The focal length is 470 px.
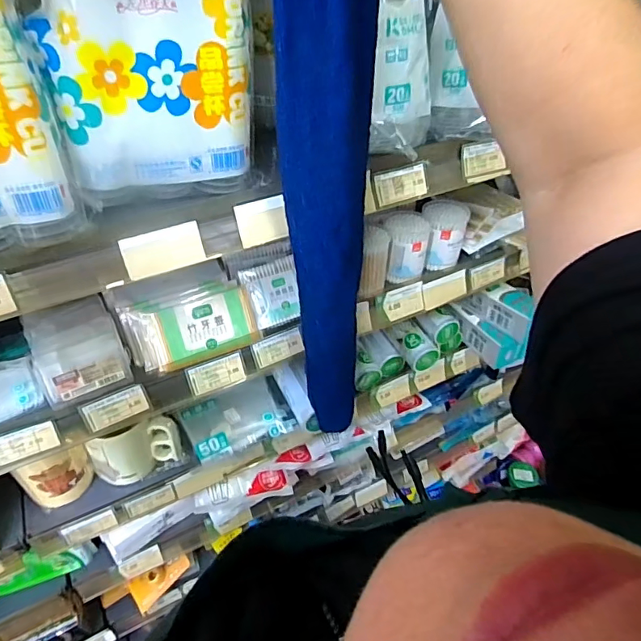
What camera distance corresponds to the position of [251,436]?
616 millimetres

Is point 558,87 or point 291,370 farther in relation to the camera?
point 291,370

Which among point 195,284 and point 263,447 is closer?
point 195,284

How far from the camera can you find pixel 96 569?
0.660 metres

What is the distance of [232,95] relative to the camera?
1.203ft

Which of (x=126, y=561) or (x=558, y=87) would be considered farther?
(x=126, y=561)

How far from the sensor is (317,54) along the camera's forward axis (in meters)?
0.306

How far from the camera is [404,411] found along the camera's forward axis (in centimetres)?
75.9

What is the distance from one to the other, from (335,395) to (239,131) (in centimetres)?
30.7

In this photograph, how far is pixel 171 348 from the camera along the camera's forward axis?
49.2 cm

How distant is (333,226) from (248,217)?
0.253 ft

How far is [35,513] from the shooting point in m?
0.551

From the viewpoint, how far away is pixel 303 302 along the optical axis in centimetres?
46.1

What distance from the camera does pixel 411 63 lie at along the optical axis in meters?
0.396

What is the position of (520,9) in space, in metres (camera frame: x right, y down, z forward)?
(0.093, -0.146, 0.221)

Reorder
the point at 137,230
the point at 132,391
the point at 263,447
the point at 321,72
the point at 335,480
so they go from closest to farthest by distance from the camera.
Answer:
the point at 321,72, the point at 137,230, the point at 132,391, the point at 263,447, the point at 335,480

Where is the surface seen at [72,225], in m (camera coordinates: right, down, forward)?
(-0.197, -0.075, 0.365)

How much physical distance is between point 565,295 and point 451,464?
96.0cm

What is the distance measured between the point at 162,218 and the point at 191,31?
0.148m

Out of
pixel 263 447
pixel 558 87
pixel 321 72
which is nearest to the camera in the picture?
pixel 558 87

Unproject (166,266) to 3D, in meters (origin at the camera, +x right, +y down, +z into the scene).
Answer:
(-0.131, -0.046, 0.394)

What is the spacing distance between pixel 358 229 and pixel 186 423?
1.250 ft

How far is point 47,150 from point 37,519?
448mm
